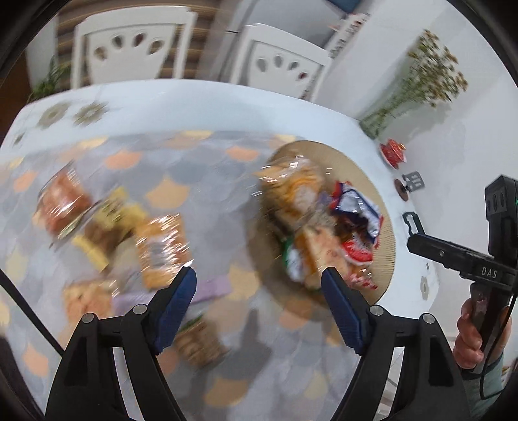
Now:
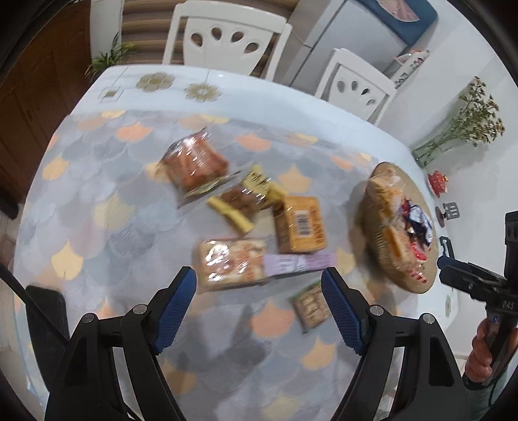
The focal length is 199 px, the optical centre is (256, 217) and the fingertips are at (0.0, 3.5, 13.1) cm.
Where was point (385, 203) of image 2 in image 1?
[284, 201]
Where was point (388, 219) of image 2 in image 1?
[301, 218]
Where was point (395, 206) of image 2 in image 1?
[304, 201]
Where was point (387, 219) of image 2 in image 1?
[300, 219]
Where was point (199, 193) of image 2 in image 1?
[66, 234]
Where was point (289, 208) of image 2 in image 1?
[141, 237]
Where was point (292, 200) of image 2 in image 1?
[145, 226]
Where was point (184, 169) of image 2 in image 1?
[47, 214]
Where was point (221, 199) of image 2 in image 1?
[85, 236]
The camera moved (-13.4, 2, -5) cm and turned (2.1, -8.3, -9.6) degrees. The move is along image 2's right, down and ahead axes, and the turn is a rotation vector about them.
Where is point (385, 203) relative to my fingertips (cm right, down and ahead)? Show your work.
Match in image 1: (284, 201)
Lens distortion: too large to triangulate
Depth by eye ≈ 26.0 cm
Right of the camera ≈ 19.9 cm
Down from the camera ≈ -2.1 cm
Offset = (right, down, depth) − fingertips = (19.9, -2.1, 26.0) − (0.0, 3.5, 13.1) = (19.9, -5.6, 12.9) cm
Between the fingers? no
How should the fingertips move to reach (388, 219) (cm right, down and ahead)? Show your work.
Match in image 1: (301, 218)
Lens distortion: too large to triangulate
Depth by eye ≈ 25.9 cm
Right of the camera ≈ 20.4 cm
Down from the camera ≈ 0.3 cm
Offset = (right, down, depth) − fingertips = (20.4, 0.3, 25.9) − (0.0, 3.5, 13.1) = (20.4, -3.2, 12.8) cm
Between the fingers? no
